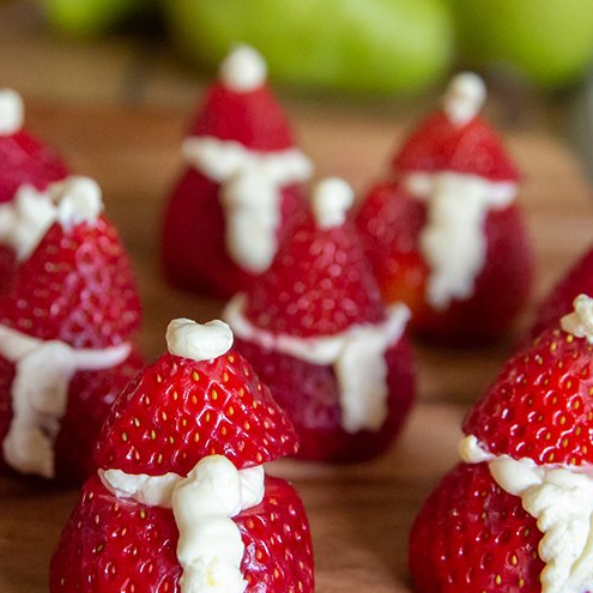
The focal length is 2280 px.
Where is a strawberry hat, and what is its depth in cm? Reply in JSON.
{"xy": [194, 409], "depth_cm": 33.4}
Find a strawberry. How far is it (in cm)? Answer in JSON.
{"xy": [187, 527], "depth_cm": 32.9}
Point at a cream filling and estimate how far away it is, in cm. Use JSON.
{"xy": [204, 550], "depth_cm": 32.9}
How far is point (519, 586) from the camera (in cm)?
34.9
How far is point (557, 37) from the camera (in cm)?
58.9
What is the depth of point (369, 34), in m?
0.579
